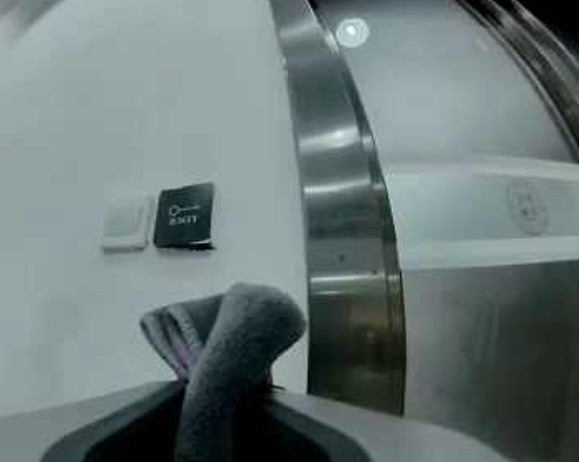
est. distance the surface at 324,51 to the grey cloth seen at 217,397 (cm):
45
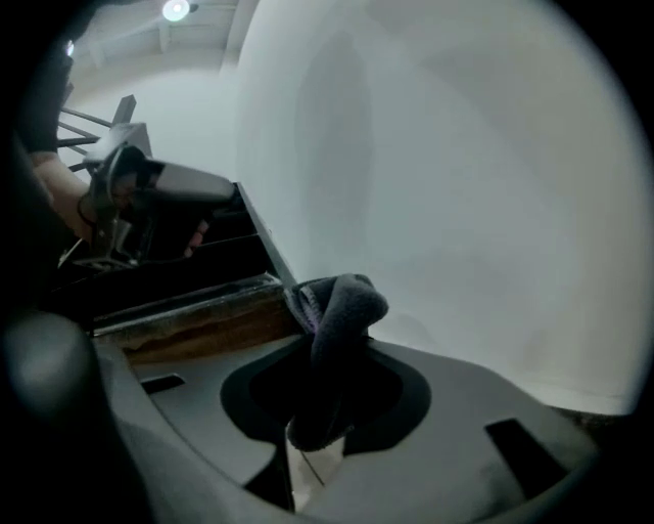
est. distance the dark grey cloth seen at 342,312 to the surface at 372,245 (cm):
12
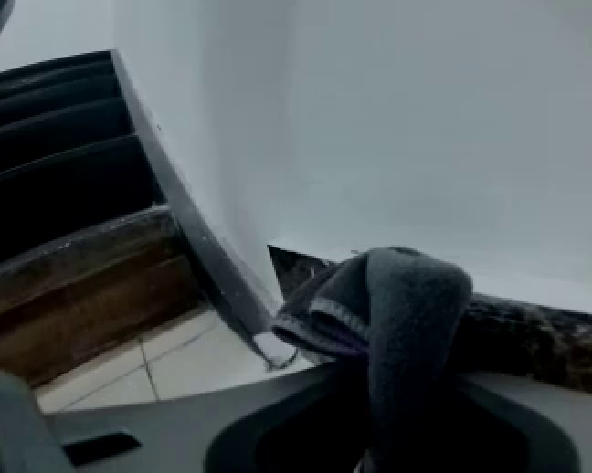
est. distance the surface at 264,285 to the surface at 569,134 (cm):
30
